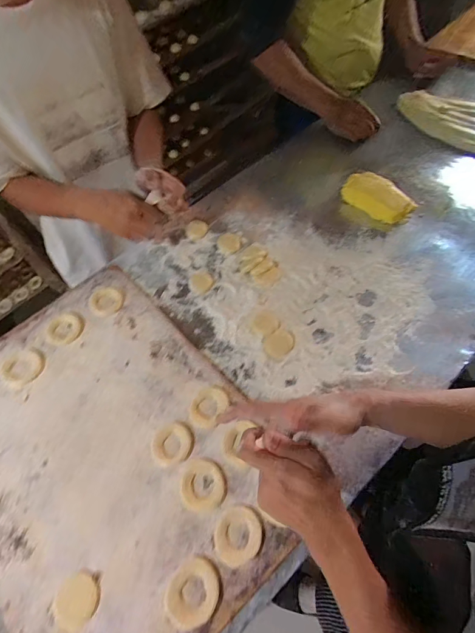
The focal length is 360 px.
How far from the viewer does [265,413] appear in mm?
409

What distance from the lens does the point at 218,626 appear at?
0.45 metres

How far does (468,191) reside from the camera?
84.3 centimetres

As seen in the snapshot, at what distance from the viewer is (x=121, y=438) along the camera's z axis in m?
0.58

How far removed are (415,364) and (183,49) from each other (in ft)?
5.17

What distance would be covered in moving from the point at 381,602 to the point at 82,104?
0.95 m

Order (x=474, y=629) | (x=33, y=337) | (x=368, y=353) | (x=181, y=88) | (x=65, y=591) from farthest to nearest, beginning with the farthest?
(x=181, y=88) → (x=33, y=337) → (x=368, y=353) → (x=65, y=591) → (x=474, y=629)

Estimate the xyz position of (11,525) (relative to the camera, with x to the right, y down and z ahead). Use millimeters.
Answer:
(-326, 301, 525)

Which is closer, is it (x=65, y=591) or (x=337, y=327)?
(x=65, y=591)

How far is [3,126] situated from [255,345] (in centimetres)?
61.8

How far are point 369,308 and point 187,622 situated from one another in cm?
54.4

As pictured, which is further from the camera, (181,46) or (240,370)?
(181,46)

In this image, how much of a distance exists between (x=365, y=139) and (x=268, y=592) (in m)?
0.98

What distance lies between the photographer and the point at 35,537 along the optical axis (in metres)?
0.51

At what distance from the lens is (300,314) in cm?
67.3

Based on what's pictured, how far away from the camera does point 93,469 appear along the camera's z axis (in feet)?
1.83

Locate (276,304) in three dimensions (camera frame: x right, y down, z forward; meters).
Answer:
(0.072, -0.023, 0.684)

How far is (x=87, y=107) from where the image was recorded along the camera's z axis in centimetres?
77.1

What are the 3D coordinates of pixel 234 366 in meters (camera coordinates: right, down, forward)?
(-0.006, 0.087, 0.641)

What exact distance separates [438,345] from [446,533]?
0.37 metres

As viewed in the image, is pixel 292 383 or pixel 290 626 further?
pixel 290 626

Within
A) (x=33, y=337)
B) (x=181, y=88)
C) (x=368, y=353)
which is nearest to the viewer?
(x=368, y=353)

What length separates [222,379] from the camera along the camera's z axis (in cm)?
61.6
